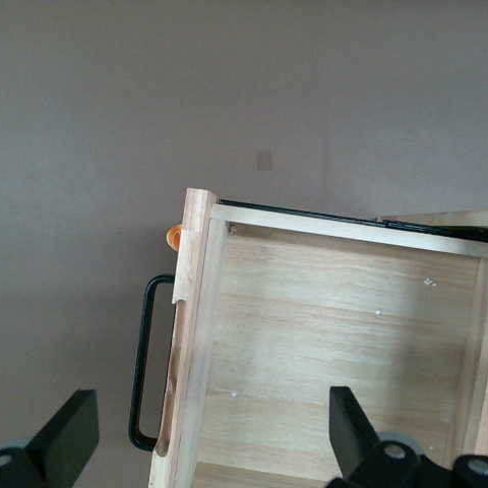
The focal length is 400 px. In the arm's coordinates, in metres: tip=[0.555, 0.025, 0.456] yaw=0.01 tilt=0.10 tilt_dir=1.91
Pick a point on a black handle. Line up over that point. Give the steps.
Black handle: pixel (145, 442)
Where the gripper would land: (234, 283)
Gap right in the picture ≈ -0.082 m
Gap up in the picture ≈ -0.140 m
Picture right, in the arm's axes = (cos(yaw), sin(yaw)) = (cos(0.01), sin(0.01)) = (1.000, 0.010)
Picture up, in the arm's axes = (-sin(yaw), cos(yaw)) = (-0.010, 1.000)
Move = gap right × picture right + gap up × picture up = -0.082 × (1.000, 0.010) + (-0.140) × (-0.010, 1.000) = (-0.081, -0.141) m
New position = tip + move = (0.555, 0.025) + (-0.081, -0.141) = (0.474, -0.116) m
Distance to move = √((-0.081)² + (-0.141)²) = 0.163 m
Lined up already (within 0.02 m)? 0.163 ≥ 0.02, so no
